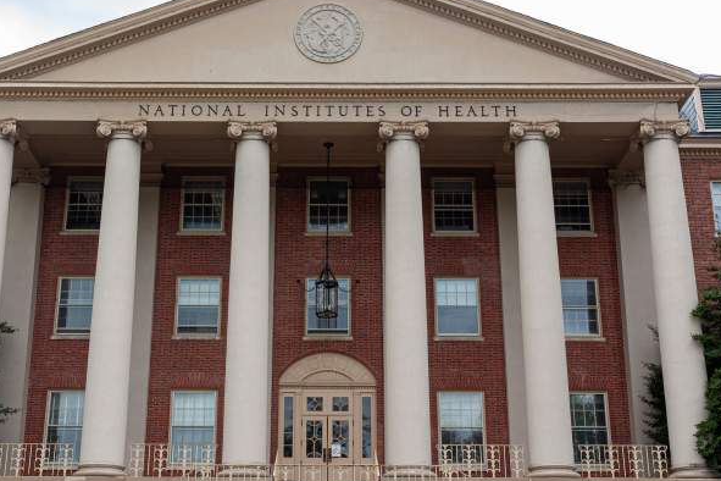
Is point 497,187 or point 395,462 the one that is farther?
point 497,187

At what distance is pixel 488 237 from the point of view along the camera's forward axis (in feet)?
120

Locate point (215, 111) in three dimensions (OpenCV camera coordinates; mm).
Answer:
(-4282, -3797, 32299)

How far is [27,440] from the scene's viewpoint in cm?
3374

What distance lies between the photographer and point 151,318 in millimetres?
35265

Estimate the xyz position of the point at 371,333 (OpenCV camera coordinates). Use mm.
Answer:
(350, 2996, 35359)

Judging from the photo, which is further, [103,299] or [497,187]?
[497,187]

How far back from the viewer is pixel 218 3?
32874 millimetres

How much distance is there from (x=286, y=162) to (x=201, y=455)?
994cm

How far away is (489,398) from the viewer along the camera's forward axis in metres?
34.7

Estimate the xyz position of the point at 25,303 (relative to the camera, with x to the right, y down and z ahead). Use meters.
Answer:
(-10.75, 2.01, 34.95)

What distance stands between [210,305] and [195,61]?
806 cm

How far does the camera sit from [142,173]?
36.3 metres

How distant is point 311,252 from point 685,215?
38.7ft

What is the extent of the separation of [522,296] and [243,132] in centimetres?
935

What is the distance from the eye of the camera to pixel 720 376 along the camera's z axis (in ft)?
96.8

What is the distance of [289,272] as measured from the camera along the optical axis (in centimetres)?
3595

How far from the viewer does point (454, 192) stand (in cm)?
3720

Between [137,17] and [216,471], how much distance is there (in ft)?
44.5

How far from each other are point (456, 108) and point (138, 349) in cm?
1254

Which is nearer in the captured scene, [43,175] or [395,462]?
[395,462]
